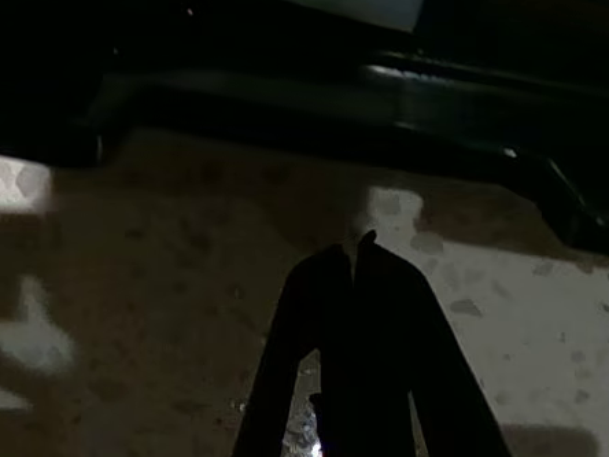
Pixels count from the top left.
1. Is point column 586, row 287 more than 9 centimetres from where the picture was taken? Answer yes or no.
Yes
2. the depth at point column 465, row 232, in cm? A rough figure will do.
About 14 centimetres
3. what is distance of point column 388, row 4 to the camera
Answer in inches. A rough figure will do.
About 5 inches
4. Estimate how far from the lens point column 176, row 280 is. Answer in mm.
About 137 millimetres
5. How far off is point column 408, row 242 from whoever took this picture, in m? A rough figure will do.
About 0.14 metres
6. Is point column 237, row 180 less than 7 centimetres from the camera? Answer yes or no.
No
